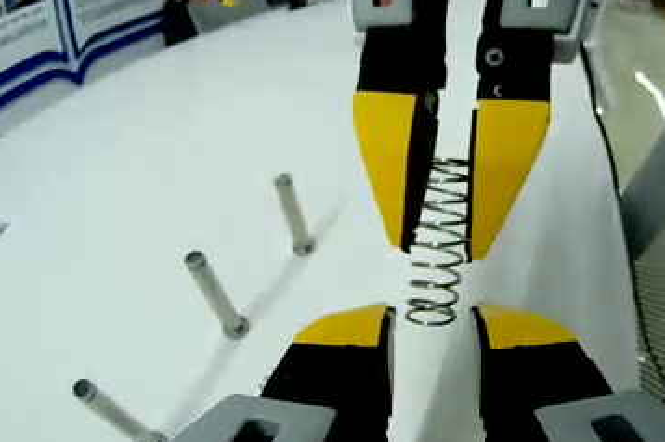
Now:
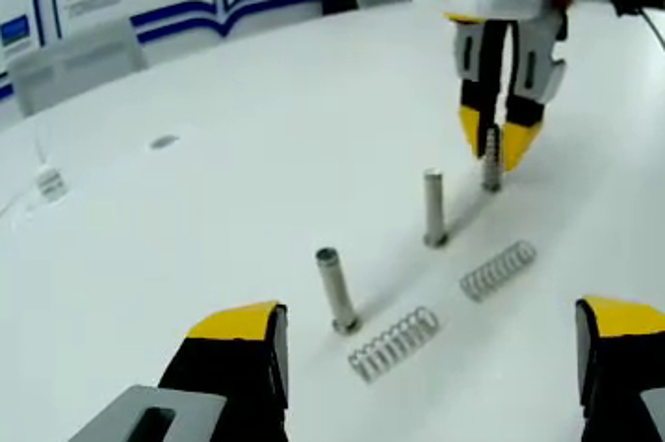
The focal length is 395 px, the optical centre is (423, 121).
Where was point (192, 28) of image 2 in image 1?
[47, 81]
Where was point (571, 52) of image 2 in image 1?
hidden
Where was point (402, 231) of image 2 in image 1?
[205, 314]
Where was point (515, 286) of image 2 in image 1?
hidden
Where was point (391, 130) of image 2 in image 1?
[202, 181]
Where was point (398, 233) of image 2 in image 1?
[201, 318]
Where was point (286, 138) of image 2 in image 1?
[102, 208]
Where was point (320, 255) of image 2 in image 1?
[85, 383]
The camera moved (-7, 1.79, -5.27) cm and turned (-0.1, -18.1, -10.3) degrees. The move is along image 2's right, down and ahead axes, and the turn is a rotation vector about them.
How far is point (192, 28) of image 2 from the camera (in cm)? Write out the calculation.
Match in image 1: (47, 81)
Lens distortion: too large to triangulate
Depth by eye ≈ 191.0 cm
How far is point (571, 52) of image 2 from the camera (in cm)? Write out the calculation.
Match in image 1: hidden, so can't triangulate
Depth by eye ≈ 73.0 cm
